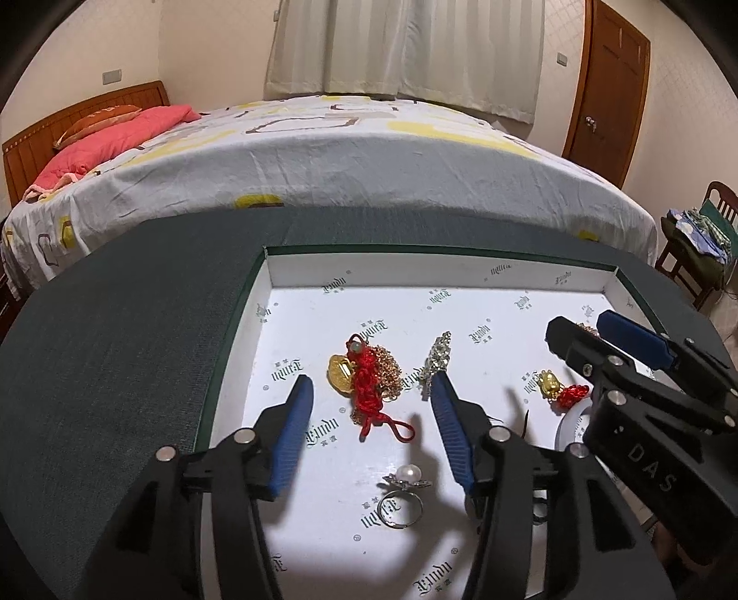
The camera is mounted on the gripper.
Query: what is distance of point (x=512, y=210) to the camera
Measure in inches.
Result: 14.7
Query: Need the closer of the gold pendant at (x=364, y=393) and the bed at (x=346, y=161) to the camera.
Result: gold pendant
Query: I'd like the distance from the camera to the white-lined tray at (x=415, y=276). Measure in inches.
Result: 7.9
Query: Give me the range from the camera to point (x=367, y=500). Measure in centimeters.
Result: 10.5
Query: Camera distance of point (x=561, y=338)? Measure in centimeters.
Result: 11.1
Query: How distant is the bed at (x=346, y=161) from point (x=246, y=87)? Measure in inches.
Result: 64.3
